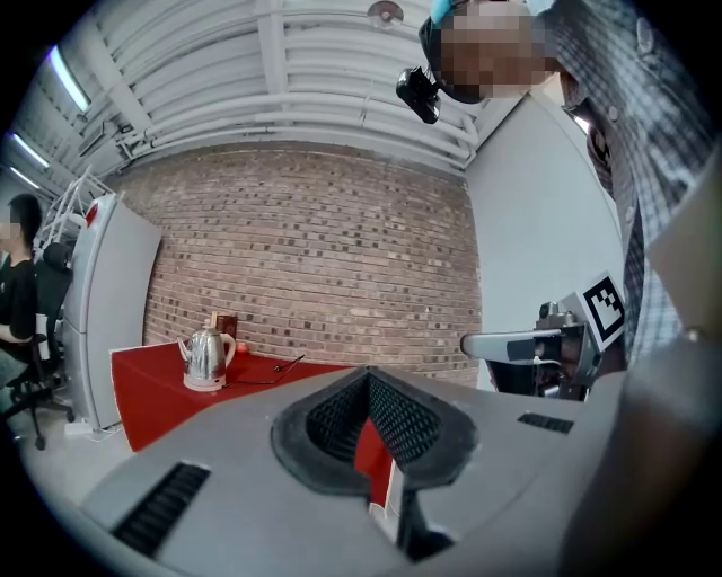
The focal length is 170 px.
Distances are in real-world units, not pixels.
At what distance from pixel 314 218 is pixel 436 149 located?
1288 millimetres

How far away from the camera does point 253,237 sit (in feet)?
3.351

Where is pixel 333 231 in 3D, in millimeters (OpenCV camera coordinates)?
(-201, -376, 1120)

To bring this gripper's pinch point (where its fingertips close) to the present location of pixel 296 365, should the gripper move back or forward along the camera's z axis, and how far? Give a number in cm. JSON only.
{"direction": "forward", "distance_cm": 75.3}

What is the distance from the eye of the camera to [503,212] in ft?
3.434

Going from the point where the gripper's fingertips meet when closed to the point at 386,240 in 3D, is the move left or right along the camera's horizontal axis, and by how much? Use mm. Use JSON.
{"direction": "right", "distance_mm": 158}

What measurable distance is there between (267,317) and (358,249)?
0.725m

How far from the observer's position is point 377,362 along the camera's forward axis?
1030mm

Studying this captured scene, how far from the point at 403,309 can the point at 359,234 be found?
0.590 meters

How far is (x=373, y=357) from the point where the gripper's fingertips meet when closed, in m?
1.006

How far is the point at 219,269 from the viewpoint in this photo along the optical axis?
94.6cm

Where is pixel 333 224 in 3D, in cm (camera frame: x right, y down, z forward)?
(-20.4, -42.8, 112.9)

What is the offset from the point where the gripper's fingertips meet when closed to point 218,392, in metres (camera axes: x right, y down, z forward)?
(-0.491, 0.302, 0.302)

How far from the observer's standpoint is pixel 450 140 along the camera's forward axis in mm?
1203

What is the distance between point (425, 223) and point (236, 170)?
5.380 feet

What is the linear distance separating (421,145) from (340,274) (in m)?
1.362

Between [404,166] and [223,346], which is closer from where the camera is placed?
[223,346]

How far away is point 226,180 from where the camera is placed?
104.2cm

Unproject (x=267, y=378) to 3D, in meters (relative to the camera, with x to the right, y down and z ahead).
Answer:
(-0.414, 0.400, 0.635)

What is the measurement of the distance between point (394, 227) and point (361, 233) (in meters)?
0.255

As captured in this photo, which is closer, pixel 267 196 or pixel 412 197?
pixel 267 196

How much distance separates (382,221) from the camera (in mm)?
1196

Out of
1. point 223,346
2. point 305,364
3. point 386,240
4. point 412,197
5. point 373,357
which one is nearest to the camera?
point 223,346

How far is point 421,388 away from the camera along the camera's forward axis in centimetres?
7.3

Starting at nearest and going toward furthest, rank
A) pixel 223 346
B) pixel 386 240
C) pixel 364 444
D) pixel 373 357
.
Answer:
pixel 364 444
pixel 223 346
pixel 373 357
pixel 386 240

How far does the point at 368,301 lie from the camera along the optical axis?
3.557ft

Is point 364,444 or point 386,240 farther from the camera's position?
point 386,240
